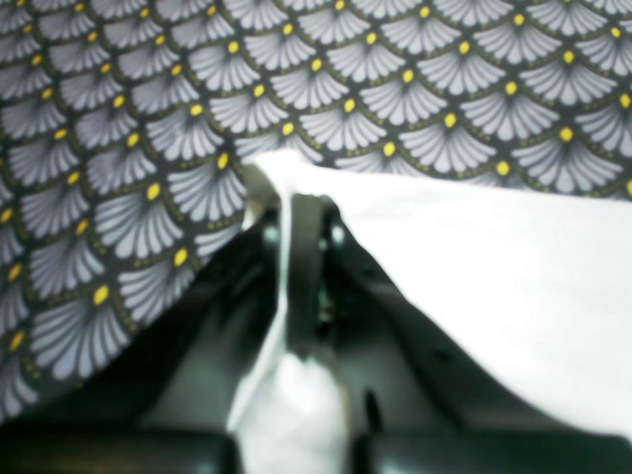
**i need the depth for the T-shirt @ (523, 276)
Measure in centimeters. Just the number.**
11

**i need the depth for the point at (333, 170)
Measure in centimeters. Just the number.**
13

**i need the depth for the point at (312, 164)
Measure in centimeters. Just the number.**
13

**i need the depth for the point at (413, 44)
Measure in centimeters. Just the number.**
16

